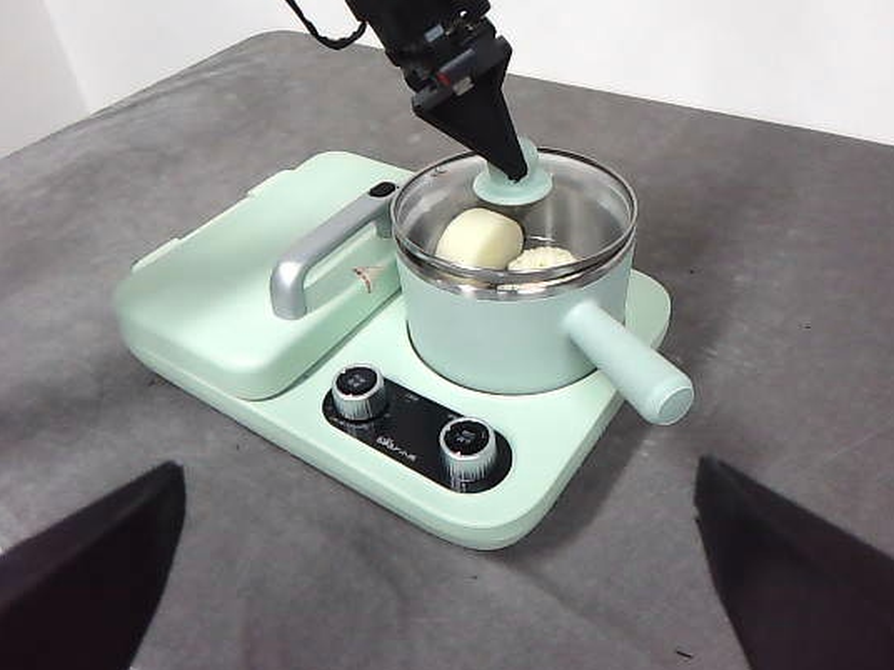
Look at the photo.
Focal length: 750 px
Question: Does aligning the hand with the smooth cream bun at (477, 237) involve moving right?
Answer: Yep

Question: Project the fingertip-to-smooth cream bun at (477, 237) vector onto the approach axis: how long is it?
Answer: 37.3 centimetres or so.

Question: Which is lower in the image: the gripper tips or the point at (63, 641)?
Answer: The point at (63, 641) is lower in the image.

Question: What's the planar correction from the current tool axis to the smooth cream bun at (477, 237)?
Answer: It's 2.7 centimetres right and 6.6 centimetres down in the gripper's frame.

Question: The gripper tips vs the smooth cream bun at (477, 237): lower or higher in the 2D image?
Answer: In the 2D image, the gripper tips appear lower than the smooth cream bun at (477, 237).

